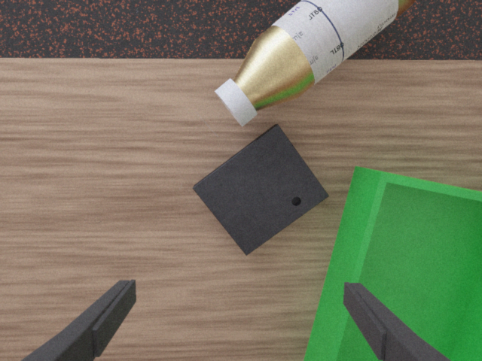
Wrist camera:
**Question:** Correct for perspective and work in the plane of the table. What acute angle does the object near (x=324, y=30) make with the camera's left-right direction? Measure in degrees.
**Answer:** 39 degrees

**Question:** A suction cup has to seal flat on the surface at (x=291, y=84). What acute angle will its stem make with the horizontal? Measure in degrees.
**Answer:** 48 degrees

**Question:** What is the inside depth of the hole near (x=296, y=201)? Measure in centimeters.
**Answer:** 0.7 cm

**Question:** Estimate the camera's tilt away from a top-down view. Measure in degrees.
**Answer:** 10 degrees

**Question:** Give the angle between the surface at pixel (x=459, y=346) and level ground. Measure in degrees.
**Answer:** 89 degrees

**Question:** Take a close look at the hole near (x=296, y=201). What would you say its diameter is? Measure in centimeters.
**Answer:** 0.7 cm

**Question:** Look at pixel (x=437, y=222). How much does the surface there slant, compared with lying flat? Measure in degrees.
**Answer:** 0 degrees

